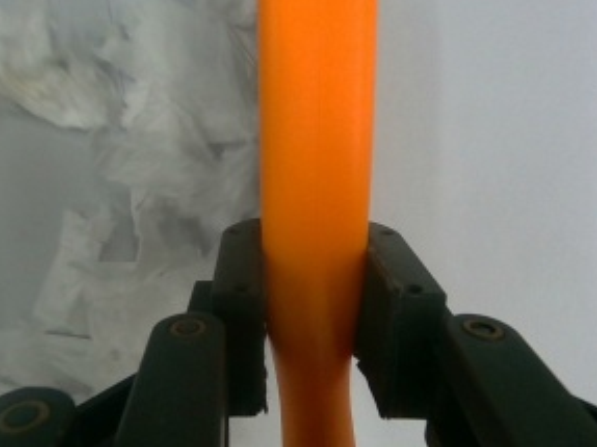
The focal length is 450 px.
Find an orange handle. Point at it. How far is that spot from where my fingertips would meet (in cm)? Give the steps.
Where the fingertips would meet: pixel (303, 258), depth ≈ 11.2 cm
Orange handle: pixel (315, 15), depth ≈ 7.7 cm
Forward = object depth − fingertip depth = 7.7 − 11.2 = -3.5 cm
Right of the fingertips ≈ -0.1 cm
Down from the fingertips ≈ -4.3 cm
Straight-line distance = √(forward² + right² + down²) = √((-3.5)² + (-0.1)² + (-4.3)²) = 5.5 cm
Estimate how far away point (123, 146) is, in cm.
15.4
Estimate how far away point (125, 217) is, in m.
0.157
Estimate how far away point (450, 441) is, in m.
0.069
